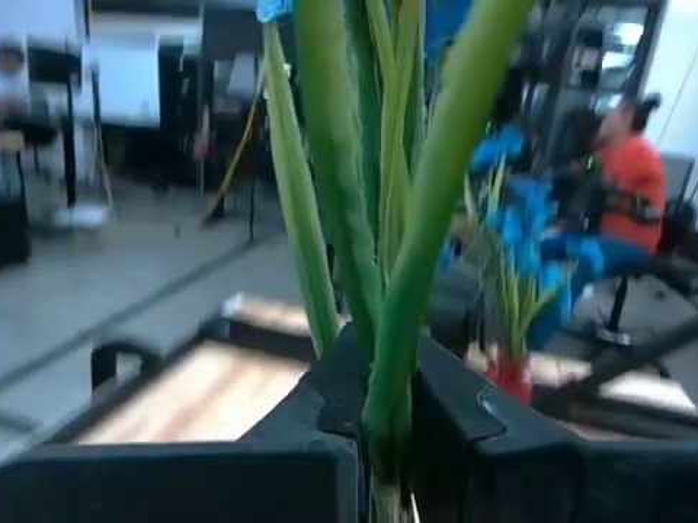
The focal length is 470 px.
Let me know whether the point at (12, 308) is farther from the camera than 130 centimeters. Yes.
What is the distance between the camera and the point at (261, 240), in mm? About 4162 millimeters.
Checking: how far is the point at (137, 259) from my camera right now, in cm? About 346.2 centimeters.
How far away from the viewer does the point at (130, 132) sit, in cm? About 502.9 centimeters.
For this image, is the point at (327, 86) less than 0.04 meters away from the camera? No.
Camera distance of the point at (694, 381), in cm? About 246.4 centimeters.
